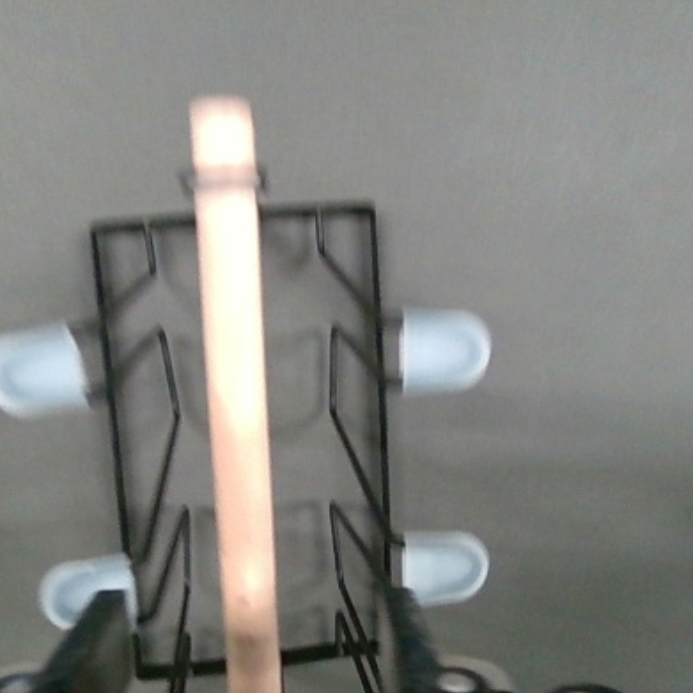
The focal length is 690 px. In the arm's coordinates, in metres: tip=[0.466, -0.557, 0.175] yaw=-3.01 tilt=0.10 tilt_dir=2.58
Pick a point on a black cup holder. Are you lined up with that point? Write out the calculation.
Black cup holder: pixel (240, 220)
Spot straight below the gripper: (253, 608)
Offset right in the image ≈ 0.000 m
Offset up in the image ≈ 0.103 m
Image right, in the arm's axes = (cos(yaw), sin(yaw)) = (cos(-3.01), sin(-3.01)) = (-0.991, -0.131)
Image up, in the arm's axes = (-sin(yaw), cos(yaw)) = (0.131, -0.991)
Move = offset right * image right + offset up * image up = 0.000 * (-0.991, -0.131) + 0.103 * (0.131, -0.991) = (0.013, -0.102) m
Goal = tip + move = (0.466, -0.557) + (0.013, -0.102) = (0.479, -0.659) m
Distance to move = sqrt(0.013^2 + (-0.102)^2) = 0.103 m
Lined up (within 0.02 m)? 0.103 >= 0.02, so no
